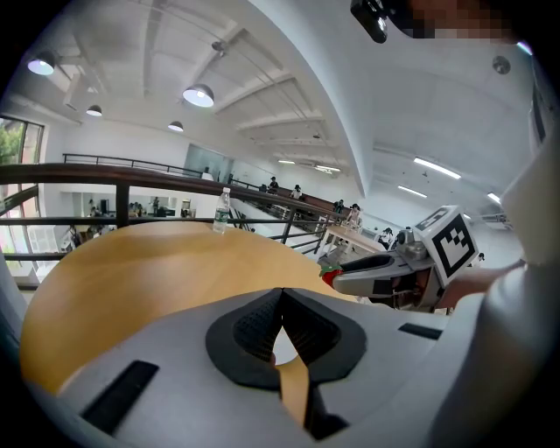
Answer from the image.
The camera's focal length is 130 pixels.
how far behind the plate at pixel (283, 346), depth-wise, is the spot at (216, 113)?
That's about 3.45 meters.
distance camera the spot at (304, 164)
It's 5.47 meters away.
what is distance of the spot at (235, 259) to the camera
The depth is 0.47 meters.
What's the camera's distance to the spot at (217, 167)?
That's 5.14 meters.
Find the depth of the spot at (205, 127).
3.80 meters, roughly.
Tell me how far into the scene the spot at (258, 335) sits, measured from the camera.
I'd say 0.07 meters.
